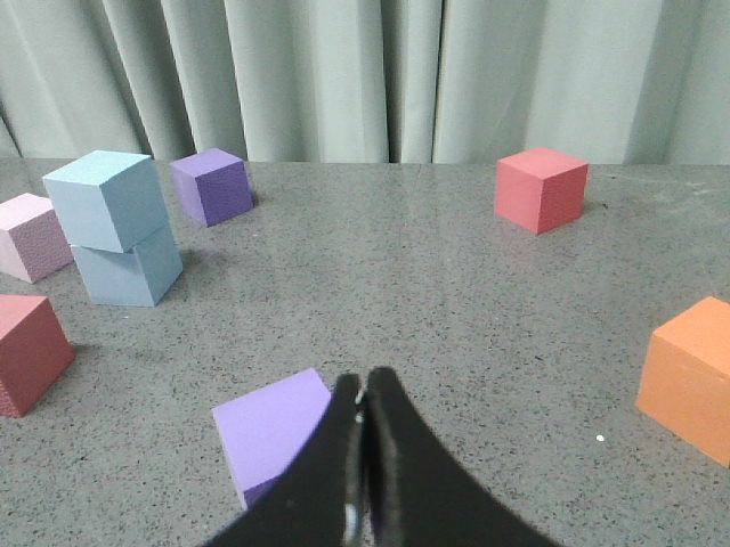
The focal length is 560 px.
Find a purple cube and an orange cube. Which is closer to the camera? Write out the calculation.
Purple cube: pixel (209, 179), depth: about 59.6 cm
Orange cube: pixel (686, 381), depth: about 32.4 cm
Depths: 32.4 < 59.6
Closer to the camera: orange cube
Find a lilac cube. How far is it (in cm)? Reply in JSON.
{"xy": [267, 424], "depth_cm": 29.4}
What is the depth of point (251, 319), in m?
0.470
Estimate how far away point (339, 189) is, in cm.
67.5
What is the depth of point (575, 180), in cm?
54.7
